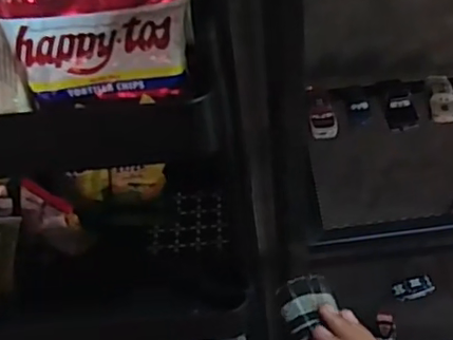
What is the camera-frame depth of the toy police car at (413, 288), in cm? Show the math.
Edges: (392, 295), (433, 282)
Real size parallel to the image plane ≈ 7.2 cm
Size in the image = √((433 − 392)² + (295 − 282)²) = 43 px
Focal length ≈ 600 px
Distance = focal length × real size ÷ size in the image = 600 × 7.2 ÷ 43 = 100.5 cm
